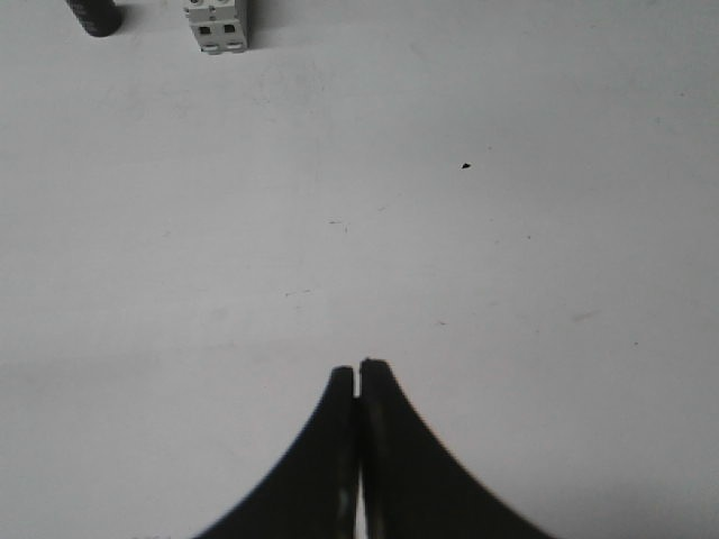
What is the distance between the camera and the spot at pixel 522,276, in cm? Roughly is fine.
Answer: 34
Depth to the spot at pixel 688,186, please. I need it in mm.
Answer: 365
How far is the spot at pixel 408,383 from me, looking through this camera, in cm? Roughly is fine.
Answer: 32
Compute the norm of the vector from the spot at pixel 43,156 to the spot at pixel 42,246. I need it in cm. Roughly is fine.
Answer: 7
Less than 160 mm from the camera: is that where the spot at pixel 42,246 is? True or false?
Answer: False.
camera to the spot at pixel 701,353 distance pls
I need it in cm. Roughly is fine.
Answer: 32
